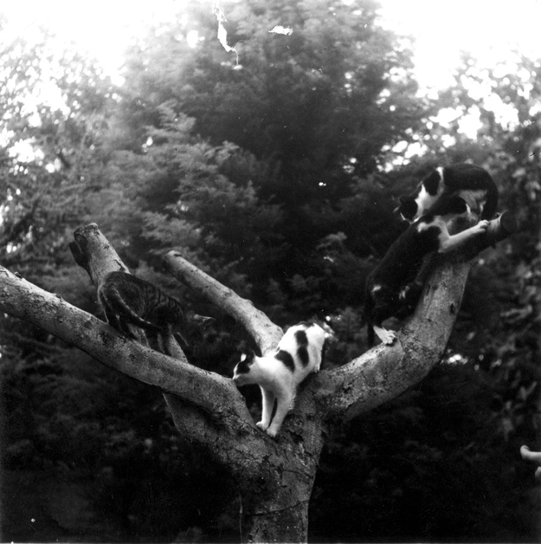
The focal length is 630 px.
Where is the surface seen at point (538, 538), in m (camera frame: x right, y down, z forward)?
(2.01, 2.00, 4.71)

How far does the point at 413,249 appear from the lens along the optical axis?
421 cm

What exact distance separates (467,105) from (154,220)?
3.21 meters

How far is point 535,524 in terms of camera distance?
4.84 metres

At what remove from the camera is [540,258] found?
5.32 metres

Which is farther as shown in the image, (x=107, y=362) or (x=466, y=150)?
(x=466, y=150)

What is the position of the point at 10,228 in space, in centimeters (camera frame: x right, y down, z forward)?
(-246, -41, 594)

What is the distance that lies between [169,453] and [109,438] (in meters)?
0.54

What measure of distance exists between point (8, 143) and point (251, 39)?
2614mm

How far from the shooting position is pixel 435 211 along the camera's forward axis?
4.31m

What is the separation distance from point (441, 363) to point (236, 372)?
2307 mm

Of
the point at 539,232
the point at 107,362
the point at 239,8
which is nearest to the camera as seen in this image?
the point at 107,362

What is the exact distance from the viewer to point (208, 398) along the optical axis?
3611 mm

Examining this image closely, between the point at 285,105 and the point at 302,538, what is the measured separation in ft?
14.1

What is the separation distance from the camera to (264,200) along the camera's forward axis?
20.1 feet

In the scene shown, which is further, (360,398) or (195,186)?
(195,186)

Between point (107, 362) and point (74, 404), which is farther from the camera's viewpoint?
point (74, 404)

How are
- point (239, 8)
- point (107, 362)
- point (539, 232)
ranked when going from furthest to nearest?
point (239, 8) > point (539, 232) > point (107, 362)

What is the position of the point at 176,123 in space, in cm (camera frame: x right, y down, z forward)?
(-92, -146, 617)

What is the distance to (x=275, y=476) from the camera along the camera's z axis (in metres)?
3.55

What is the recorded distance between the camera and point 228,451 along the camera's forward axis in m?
3.56

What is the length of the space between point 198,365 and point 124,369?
1.96m

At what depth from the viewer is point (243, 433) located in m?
3.60
